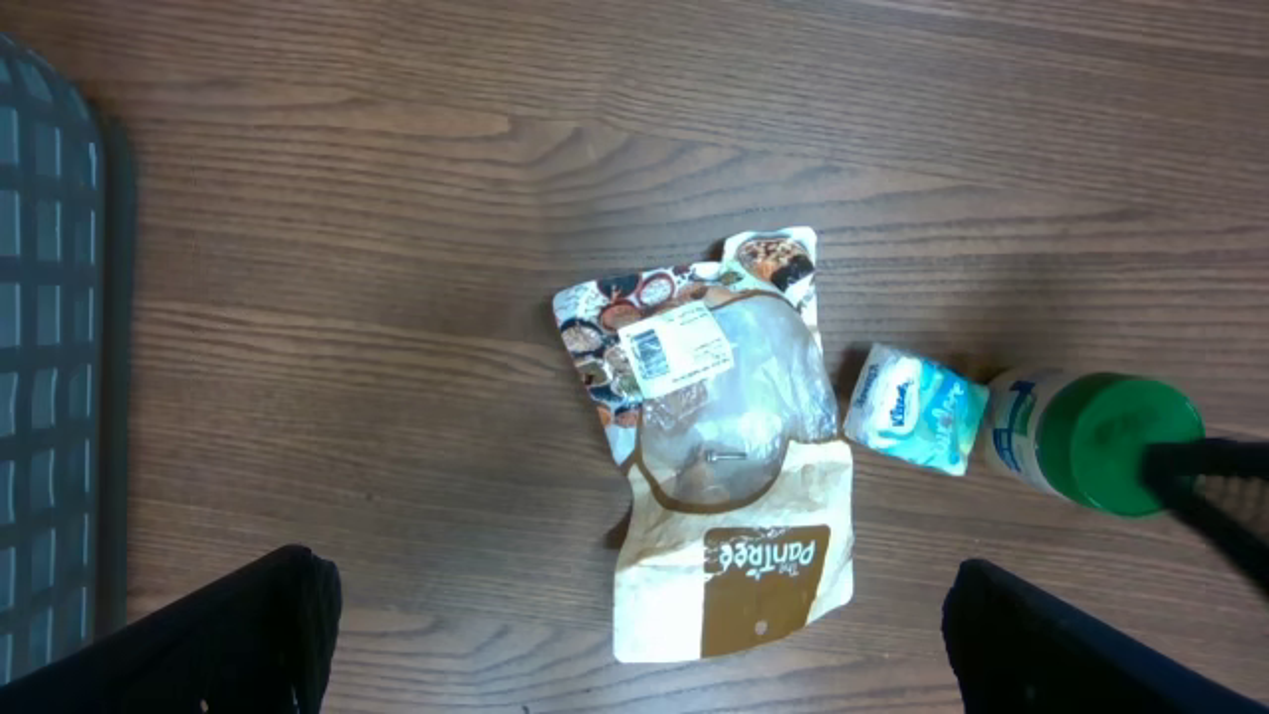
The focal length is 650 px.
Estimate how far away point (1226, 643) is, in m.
0.392
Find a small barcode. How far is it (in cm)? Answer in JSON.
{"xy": [655, 367], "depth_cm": 31.5}
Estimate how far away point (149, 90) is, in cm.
34.6
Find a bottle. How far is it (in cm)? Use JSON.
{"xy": [1073, 425], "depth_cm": 29.4}
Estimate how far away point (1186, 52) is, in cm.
37.0
